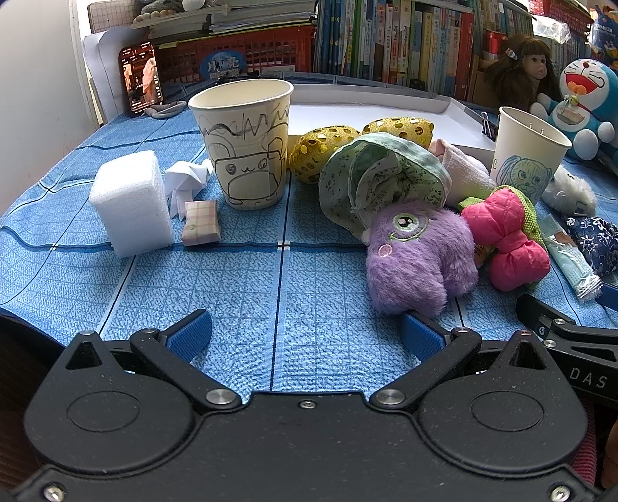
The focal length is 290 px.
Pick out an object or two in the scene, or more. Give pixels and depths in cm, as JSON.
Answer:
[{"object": "purple plush", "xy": [418, 256], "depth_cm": 14.6}, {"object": "pink bow", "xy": [504, 238], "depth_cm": 14.8}]

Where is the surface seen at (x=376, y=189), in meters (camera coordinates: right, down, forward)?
(0.042, -0.033, 0.169)

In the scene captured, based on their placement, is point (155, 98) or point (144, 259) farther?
point (155, 98)

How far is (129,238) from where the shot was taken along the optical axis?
0.171 m

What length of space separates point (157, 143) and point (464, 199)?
362 millimetres

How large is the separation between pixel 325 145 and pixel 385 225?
0.217ft

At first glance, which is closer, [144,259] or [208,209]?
[144,259]

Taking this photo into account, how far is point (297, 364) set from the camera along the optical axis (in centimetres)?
13.3

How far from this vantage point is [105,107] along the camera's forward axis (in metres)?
0.402

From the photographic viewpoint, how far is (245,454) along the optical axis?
0.042 metres

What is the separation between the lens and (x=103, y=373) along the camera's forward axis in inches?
2.26

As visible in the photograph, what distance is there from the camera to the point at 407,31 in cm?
47.6

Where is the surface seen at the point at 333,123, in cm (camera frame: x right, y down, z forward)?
(3.4, -15.8, 35.6)

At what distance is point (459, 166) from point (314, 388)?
0.625ft

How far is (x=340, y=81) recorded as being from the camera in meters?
0.521

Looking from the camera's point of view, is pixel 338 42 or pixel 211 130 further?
pixel 338 42

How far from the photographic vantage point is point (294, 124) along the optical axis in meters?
0.348

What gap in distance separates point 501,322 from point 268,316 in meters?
0.144
